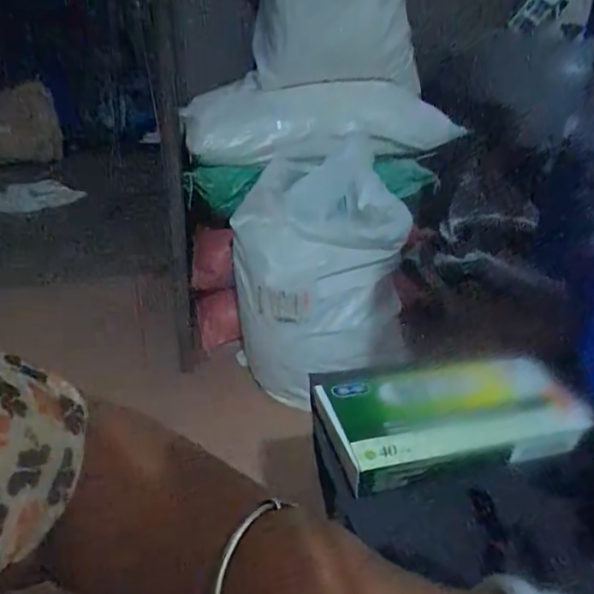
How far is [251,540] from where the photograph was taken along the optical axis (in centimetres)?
20.2

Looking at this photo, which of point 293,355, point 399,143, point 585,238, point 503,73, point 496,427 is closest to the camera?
point 496,427

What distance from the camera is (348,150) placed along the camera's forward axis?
3.824 ft

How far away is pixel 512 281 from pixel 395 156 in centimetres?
63.6

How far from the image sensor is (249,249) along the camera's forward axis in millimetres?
1077

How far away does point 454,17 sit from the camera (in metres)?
1.335

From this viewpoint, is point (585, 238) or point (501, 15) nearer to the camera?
point (501, 15)

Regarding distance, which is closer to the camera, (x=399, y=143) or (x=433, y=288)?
(x=399, y=143)

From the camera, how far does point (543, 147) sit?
4.649ft

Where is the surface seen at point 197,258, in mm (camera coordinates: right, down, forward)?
(-248, -97, 1297)

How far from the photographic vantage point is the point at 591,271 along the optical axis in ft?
5.229

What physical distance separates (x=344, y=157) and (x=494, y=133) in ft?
1.605

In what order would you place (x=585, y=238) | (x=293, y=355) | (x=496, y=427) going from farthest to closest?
(x=585, y=238), (x=293, y=355), (x=496, y=427)

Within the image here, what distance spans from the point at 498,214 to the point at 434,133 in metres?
0.329

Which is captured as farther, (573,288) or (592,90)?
(573,288)

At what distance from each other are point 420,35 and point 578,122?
1.614 feet

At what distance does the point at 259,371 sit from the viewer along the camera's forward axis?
1.151 m

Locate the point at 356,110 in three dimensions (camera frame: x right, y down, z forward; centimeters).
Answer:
(13.8, -43.2, 120.9)

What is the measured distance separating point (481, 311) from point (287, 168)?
0.883 m

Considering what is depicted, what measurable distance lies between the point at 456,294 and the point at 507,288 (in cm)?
16.0

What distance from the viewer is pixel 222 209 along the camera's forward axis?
121.2cm

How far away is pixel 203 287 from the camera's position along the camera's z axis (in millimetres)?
1336

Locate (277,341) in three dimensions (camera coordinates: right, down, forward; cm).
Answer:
(-4.1, 9.5, 110.2)
